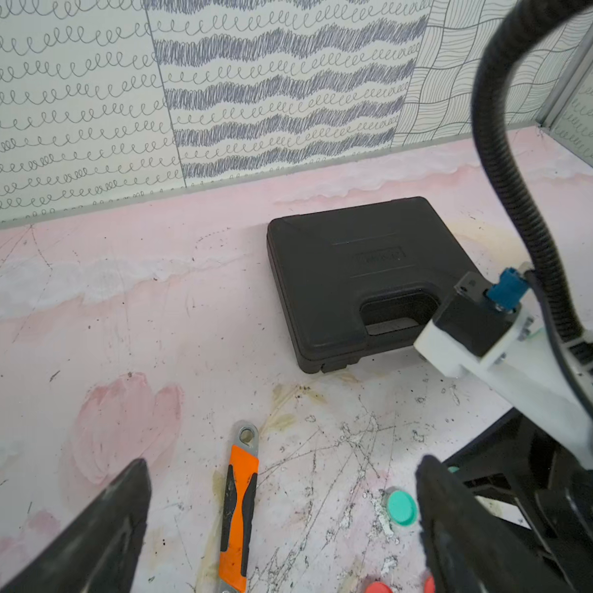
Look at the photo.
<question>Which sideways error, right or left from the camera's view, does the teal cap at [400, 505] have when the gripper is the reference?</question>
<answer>right</answer>
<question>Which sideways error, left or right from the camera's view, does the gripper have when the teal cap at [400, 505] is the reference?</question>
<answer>left</answer>
